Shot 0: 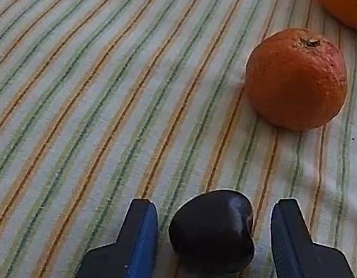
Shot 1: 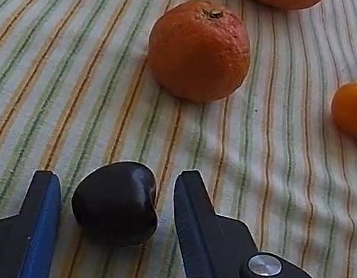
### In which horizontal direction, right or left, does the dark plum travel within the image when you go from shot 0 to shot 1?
left

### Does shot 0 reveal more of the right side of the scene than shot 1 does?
no

